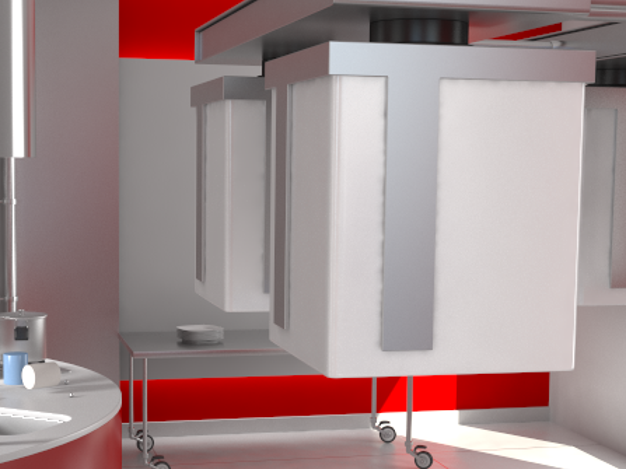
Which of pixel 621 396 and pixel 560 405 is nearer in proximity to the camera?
pixel 621 396

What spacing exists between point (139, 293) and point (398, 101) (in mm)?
6615

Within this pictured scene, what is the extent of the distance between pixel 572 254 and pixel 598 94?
0.24 m

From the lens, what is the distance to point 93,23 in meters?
6.75

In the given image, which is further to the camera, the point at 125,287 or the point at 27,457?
the point at 125,287

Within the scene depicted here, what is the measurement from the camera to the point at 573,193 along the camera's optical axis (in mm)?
475

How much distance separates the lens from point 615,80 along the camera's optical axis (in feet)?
2.41

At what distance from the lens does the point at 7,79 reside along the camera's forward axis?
4369mm

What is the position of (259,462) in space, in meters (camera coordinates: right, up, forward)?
(-0.29, -1.25, 6.75)

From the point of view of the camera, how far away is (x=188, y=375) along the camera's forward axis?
708 cm

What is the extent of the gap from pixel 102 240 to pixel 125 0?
4.62 feet

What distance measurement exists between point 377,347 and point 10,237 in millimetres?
6196

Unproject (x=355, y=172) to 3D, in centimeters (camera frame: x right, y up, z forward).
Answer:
(2, 2, 45)

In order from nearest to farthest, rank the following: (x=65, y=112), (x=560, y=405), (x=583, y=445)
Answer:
(x=65, y=112) → (x=583, y=445) → (x=560, y=405)

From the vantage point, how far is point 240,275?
25.5 inches

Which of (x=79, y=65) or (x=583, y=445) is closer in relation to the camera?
(x=79, y=65)

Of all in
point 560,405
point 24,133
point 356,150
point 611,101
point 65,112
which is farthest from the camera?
point 560,405

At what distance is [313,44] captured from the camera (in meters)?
0.60

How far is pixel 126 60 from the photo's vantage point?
271 inches

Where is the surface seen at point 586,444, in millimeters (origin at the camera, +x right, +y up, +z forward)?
(1616, -1244, 7327)

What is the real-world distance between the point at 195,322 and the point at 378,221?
667 cm

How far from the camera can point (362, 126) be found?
45 centimetres

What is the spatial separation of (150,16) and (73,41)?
625 millimetres
